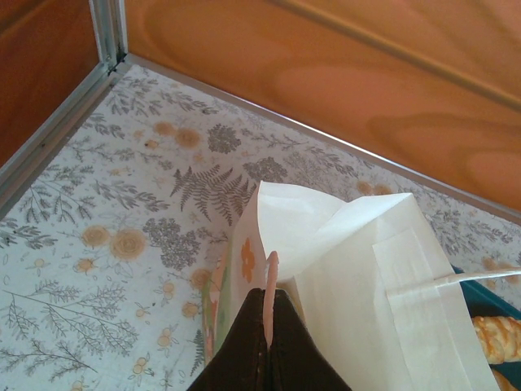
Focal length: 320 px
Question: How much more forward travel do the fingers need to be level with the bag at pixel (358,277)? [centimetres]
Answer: 12.4cm.

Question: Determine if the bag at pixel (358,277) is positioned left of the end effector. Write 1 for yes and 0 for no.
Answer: 0

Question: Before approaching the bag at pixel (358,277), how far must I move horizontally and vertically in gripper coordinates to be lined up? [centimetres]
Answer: Right: 7.4cm, down: 9.6cm.

